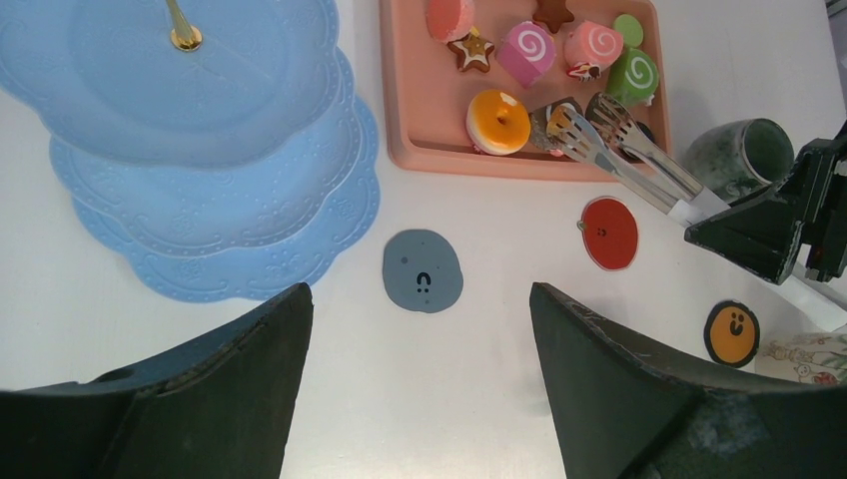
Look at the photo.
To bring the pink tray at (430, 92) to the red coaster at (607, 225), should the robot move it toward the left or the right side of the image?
right
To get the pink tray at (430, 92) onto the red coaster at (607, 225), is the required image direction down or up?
down
